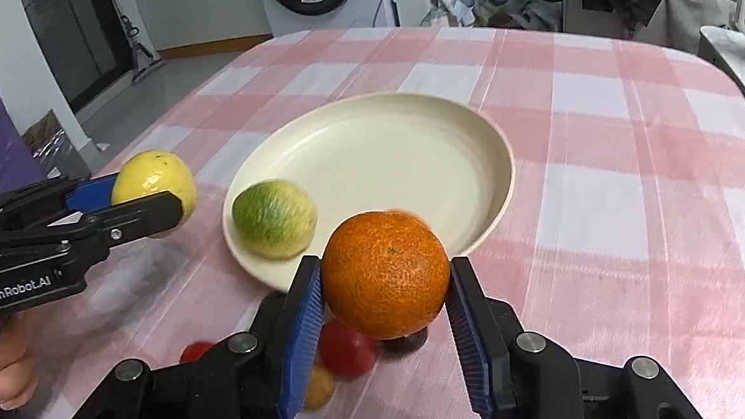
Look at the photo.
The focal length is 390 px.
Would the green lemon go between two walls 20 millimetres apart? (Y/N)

N

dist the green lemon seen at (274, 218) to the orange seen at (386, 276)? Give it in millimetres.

134 millimetres

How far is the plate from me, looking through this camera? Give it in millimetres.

318 millimetres

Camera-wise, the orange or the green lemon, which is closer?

the orange

